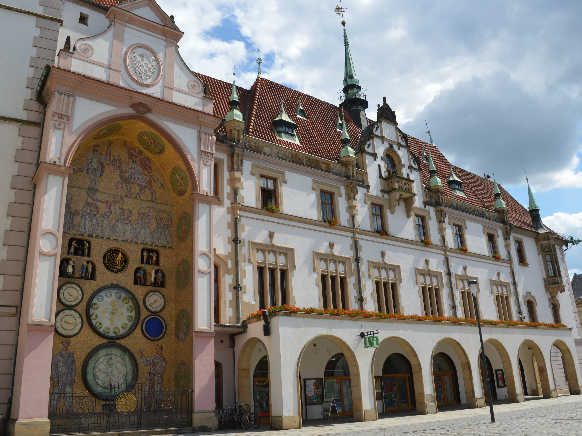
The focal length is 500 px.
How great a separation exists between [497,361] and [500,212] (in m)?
11.4

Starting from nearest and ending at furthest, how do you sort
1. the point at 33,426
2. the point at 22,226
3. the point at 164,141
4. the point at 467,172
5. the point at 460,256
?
the point at 33,426
the point at 22,226
the point at 164,141
the point at 460,256
the point at 467,172

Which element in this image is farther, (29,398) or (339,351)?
(339,351)

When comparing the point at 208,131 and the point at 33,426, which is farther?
the point at 208,131

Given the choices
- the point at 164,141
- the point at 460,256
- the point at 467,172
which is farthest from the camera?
the point at 467,172

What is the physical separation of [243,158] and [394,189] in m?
9.94

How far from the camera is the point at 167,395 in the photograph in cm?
1773

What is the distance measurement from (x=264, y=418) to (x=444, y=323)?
9.85 m

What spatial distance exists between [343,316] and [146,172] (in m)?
9.92

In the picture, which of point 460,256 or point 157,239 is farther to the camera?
point 460,256

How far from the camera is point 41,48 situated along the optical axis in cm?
1896

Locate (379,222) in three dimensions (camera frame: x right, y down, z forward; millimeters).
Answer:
(5027, 230, 28270)

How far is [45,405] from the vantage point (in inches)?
559

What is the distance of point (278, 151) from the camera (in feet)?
81.1

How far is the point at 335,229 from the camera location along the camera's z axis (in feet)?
83.9

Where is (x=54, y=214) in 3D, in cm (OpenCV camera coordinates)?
(-762, -11, 1603)

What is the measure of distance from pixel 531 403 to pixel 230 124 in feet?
68.2

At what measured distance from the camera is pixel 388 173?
29.8 m

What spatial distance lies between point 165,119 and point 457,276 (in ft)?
67.4

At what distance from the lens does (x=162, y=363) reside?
18612mm

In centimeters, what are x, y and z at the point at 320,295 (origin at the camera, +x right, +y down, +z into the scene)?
(143, 371, 2373)

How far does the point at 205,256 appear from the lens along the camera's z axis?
1890cm

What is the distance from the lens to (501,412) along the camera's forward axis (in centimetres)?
2043
